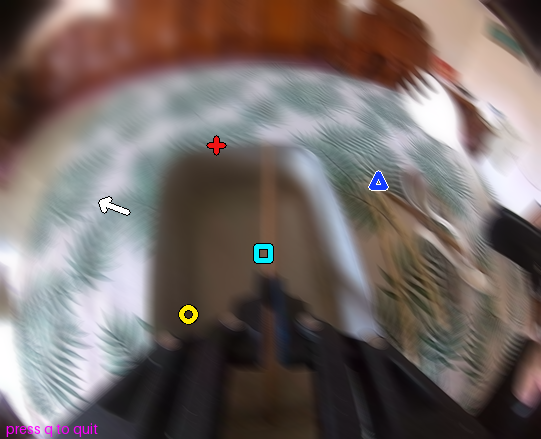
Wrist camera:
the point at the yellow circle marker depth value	137 millimetres
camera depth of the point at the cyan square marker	168 millimetres
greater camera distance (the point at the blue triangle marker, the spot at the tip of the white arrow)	the point at the blue triangle marker
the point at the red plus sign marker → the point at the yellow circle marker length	193 millimetres
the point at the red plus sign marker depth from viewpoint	234 millimetres
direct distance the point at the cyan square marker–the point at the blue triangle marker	177 millimetres
